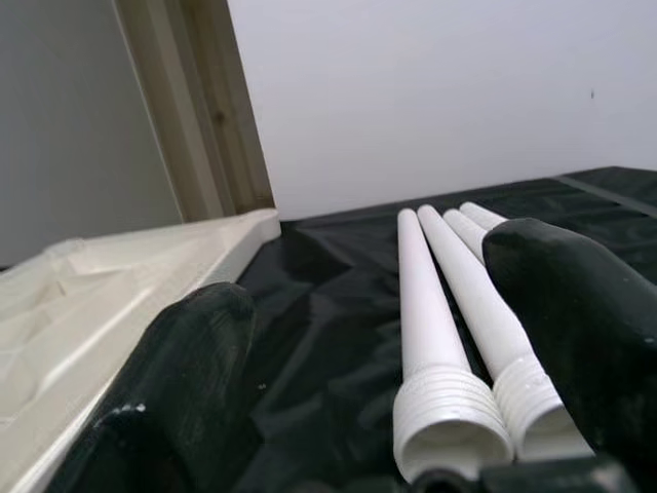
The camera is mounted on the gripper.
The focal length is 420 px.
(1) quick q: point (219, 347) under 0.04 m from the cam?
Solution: no
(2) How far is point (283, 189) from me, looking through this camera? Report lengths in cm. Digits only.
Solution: 69.7
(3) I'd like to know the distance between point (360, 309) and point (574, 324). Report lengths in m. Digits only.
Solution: 0.281
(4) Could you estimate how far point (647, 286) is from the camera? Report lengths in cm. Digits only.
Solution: 6.5
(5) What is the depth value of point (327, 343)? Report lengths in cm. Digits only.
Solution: 30.2
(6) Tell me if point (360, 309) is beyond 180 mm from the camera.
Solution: yes
